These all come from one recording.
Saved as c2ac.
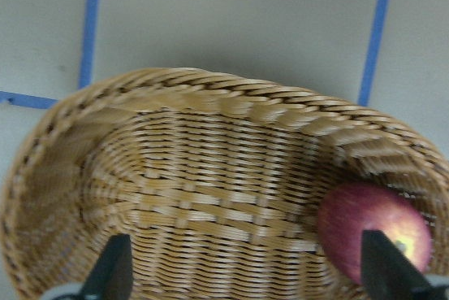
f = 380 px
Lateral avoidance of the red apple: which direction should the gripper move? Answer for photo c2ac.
left
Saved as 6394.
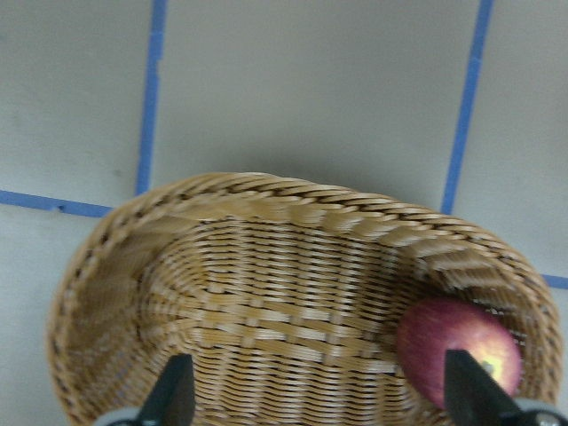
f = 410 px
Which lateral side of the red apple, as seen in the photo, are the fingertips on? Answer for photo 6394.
left
